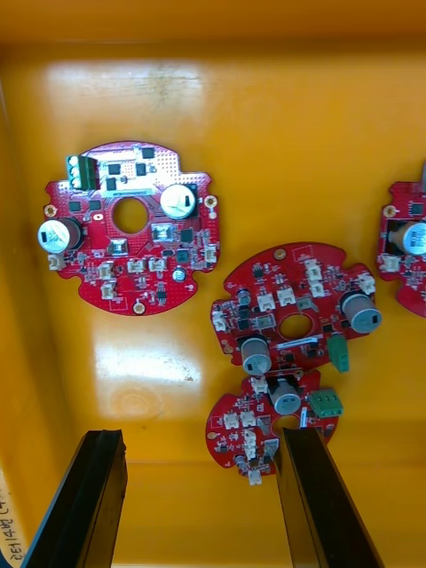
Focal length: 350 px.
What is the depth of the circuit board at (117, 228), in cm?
17.1
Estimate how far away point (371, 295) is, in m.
0.190
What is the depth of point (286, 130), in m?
0.170
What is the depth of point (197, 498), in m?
0.242
